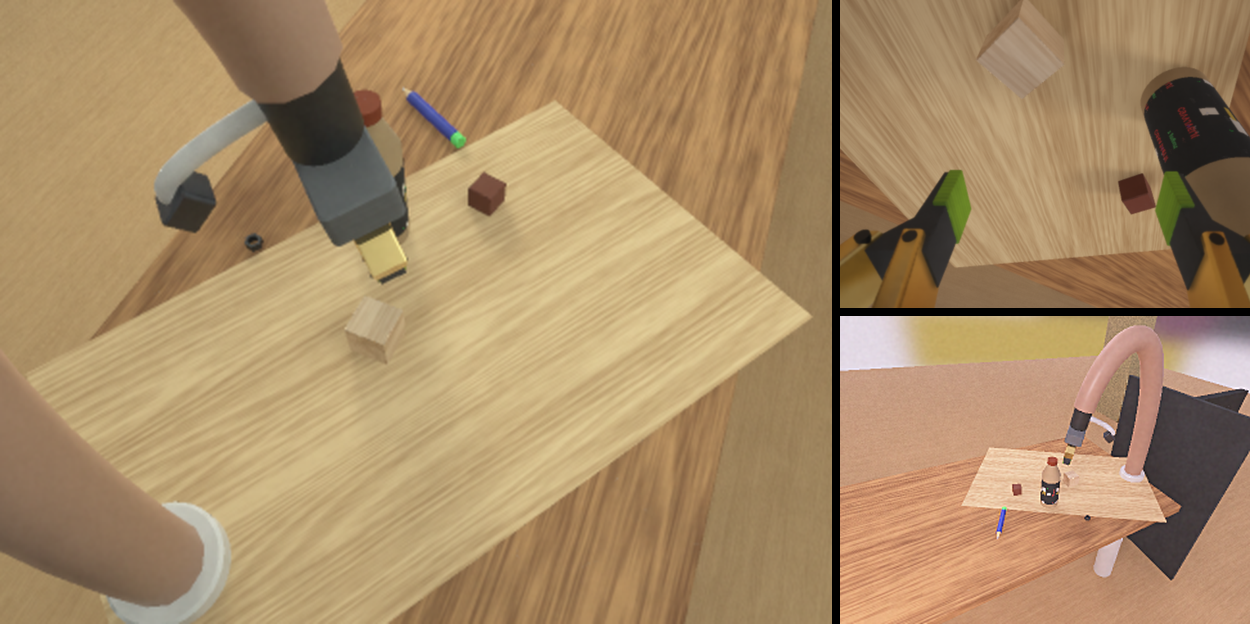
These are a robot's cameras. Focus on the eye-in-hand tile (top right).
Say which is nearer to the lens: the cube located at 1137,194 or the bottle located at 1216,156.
The bottle.
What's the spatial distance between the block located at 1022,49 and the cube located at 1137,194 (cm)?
18.8 centimetres.
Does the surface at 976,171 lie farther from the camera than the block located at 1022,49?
Yes.
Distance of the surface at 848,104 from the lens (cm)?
25.6 centimetres.
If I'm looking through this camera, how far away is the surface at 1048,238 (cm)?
40.4 centimetres.
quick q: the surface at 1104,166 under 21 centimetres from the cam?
No.
